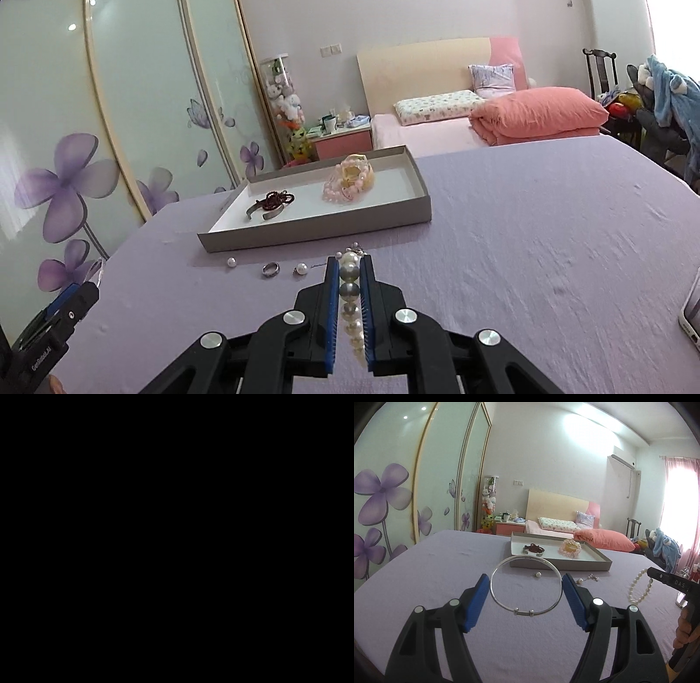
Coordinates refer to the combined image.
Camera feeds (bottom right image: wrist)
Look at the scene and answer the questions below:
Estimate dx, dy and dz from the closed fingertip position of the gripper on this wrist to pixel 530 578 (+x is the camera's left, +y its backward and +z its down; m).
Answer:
(-0.010, -0.174, 0.048)

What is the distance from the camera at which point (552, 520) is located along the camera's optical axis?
2.189m

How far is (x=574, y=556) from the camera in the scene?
0.447 meters

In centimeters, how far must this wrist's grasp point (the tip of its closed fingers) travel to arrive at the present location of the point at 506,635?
10.5

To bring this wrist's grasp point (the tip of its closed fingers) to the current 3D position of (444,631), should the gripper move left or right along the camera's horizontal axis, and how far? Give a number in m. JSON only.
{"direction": "left", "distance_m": 0.040}

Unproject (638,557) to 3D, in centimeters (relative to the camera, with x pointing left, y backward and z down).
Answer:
(-64.1, -55.8, 8.5)

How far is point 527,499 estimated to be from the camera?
228.7 centimetres

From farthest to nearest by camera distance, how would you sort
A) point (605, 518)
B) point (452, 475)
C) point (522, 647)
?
point (605, 518) > point (452, 475) > point (522, 647)

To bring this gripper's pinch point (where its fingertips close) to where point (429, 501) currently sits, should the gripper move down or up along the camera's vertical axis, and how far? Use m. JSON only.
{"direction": "up", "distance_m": 0.377}

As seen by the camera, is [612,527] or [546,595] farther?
[612,527]

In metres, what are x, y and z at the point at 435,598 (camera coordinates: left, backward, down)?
(0.166, -0.183, 0.101)

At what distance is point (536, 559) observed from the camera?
0.459 feet

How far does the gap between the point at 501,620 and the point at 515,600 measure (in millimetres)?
55

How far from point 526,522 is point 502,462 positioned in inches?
46.69

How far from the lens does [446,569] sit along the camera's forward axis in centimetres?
27.2

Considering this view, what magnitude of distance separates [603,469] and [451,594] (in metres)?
3.109

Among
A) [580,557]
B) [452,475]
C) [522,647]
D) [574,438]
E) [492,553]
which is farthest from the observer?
[574,438]

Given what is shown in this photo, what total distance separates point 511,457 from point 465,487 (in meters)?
1.073

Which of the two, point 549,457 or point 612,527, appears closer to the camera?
point 549,457

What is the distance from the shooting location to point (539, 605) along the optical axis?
0.225m

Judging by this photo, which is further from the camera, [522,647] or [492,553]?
[492,553]

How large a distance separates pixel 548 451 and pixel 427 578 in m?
2.575

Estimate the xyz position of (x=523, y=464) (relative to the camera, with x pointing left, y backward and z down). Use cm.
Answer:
(5.7, -206.0, -140.5)

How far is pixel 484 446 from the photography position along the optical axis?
181.6 cm

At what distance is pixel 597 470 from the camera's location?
2.154 meters

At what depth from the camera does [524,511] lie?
2367 mm

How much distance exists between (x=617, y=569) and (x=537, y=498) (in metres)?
2.046
